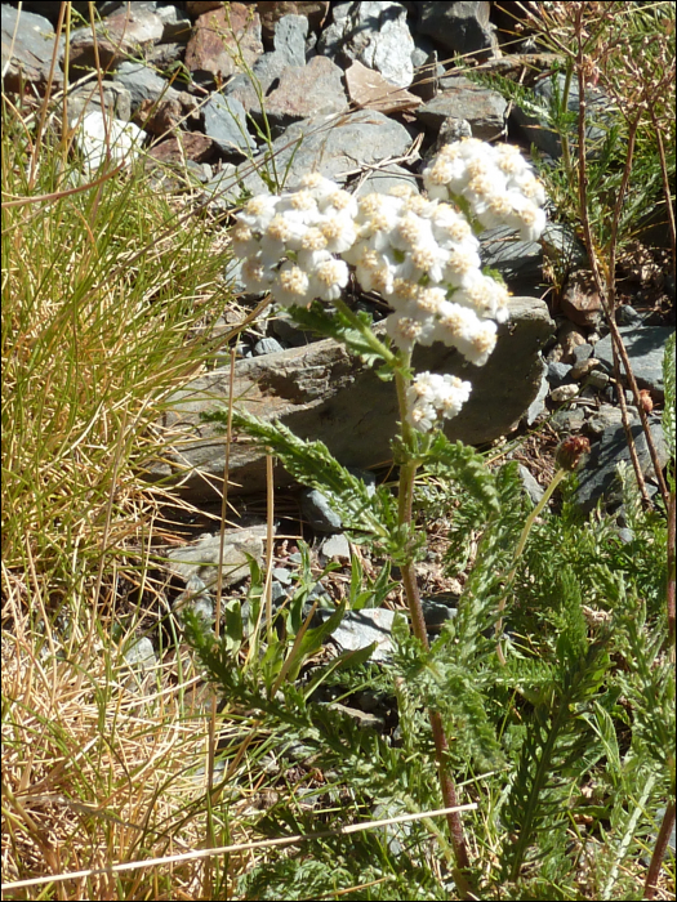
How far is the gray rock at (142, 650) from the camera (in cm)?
212.9
